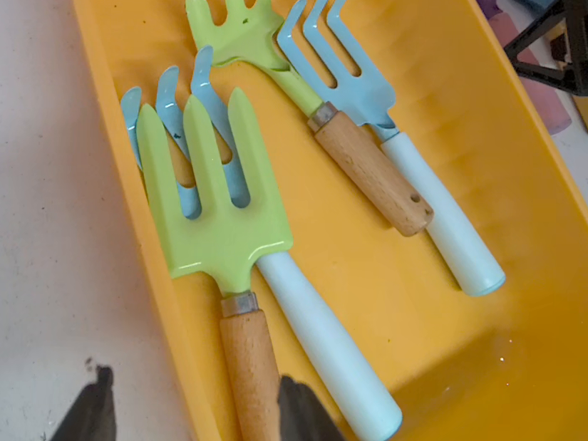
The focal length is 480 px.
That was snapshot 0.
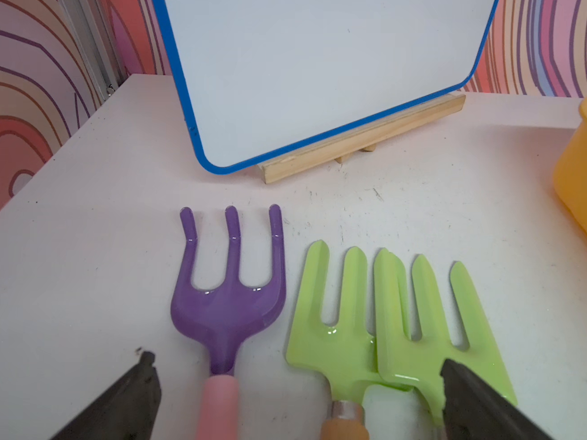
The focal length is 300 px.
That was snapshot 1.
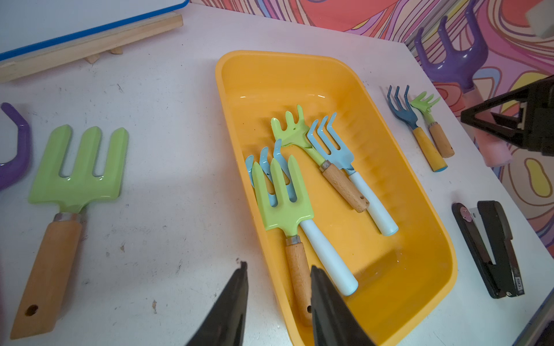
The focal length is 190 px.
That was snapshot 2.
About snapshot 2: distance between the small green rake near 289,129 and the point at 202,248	8 in
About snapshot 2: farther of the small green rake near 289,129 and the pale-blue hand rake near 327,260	the small green rake
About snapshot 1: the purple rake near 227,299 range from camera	7 in
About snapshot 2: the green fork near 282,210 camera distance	10 in
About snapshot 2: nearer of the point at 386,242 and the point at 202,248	the point at 202,248
